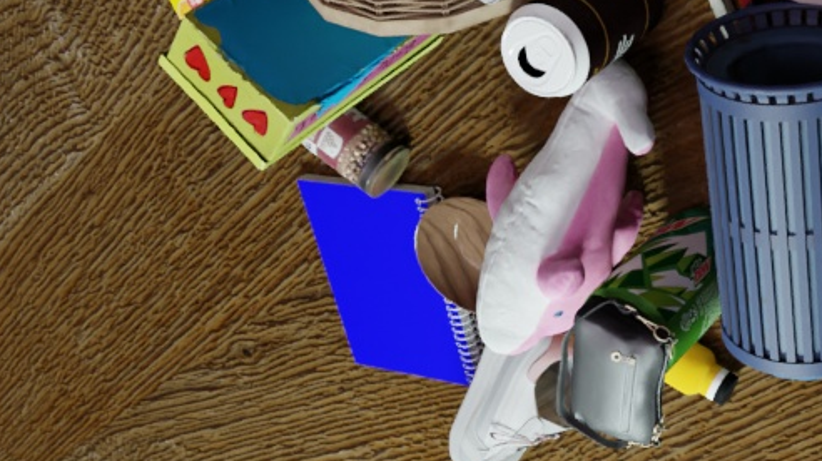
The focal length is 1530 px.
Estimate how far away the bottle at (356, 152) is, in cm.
137.7
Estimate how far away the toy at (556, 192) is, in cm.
121.7
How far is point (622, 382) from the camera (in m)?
1.10
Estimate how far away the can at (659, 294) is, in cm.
119.5
